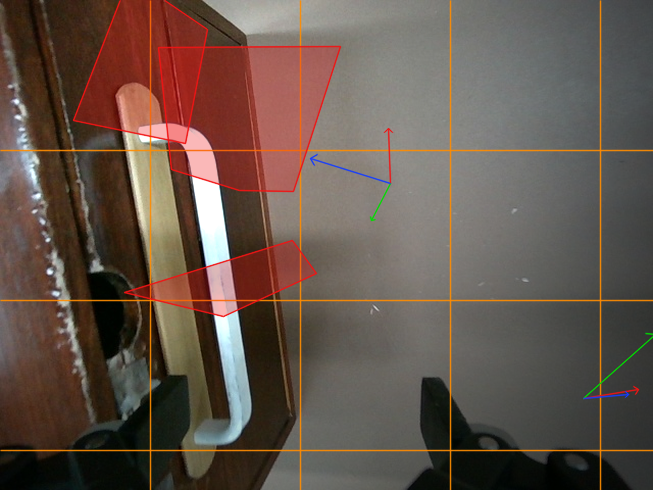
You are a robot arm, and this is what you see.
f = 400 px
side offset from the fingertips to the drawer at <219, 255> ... 1.7 inches to the left.
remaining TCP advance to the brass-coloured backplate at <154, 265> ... 1.2 inches.
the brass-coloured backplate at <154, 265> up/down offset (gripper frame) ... 2.0 inches up.
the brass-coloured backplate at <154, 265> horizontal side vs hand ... Left.
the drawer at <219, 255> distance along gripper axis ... 1.3 inches.
